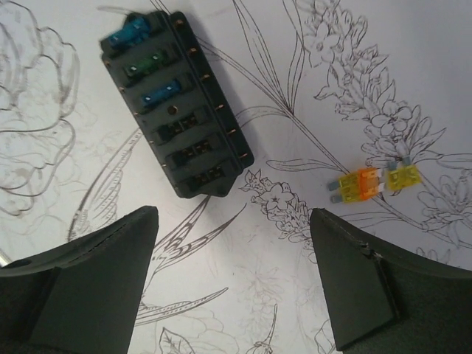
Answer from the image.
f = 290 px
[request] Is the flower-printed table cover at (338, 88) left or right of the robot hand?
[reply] right
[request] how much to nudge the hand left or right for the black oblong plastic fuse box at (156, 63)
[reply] left 1.4 in
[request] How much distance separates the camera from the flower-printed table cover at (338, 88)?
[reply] approx. 6.7 in
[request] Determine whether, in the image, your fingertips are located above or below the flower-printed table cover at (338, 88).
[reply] below
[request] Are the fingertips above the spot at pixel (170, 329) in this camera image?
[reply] yes
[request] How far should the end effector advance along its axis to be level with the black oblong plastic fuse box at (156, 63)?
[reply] approx. 2.2 in
